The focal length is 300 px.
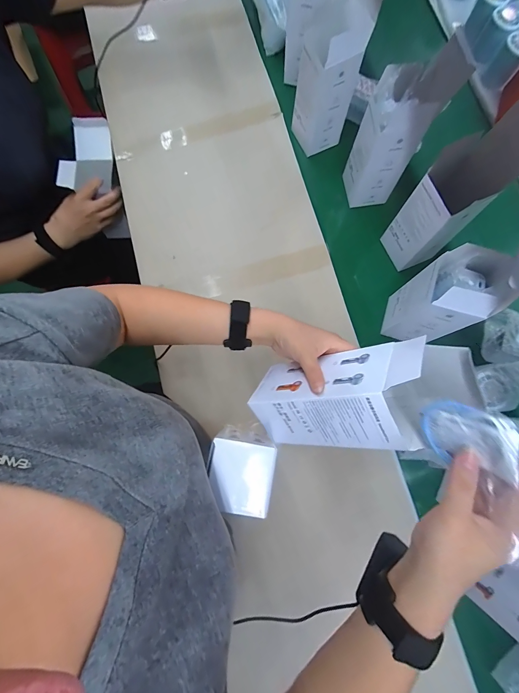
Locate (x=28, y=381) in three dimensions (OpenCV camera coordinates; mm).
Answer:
(-128, 19, 168)

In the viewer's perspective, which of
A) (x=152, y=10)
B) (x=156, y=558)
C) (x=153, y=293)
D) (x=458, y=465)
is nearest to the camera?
(x=156, y=558)

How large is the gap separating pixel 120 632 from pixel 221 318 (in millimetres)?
266

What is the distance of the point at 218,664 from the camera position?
191 millimetres

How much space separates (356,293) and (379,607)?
562 millimetres

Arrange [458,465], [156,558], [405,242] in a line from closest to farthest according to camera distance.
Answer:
[156,558] < [458,465] < [405,242]

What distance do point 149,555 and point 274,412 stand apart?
0.18 m

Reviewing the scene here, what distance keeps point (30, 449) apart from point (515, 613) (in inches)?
21.17

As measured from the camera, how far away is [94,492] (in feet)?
0.60

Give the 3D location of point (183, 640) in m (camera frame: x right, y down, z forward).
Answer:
(-0.046, 0.178, 0.184)

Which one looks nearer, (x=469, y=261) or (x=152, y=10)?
(x=469, y=261)

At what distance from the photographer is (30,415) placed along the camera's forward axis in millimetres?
168

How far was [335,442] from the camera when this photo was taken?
31.9 centimetres

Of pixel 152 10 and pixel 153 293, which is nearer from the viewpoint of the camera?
pixel 153 293

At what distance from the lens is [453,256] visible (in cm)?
37.0

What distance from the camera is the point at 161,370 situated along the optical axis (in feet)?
1.66

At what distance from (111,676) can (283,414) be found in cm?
23.0

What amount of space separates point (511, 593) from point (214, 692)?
405 mm

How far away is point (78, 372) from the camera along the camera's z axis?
0.20m

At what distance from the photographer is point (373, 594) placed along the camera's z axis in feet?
0.86

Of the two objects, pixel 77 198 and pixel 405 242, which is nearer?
pixel 405 242

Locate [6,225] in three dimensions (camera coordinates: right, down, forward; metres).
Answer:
(-0.474, -0.228, 0.568)

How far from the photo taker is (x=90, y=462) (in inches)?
7.35
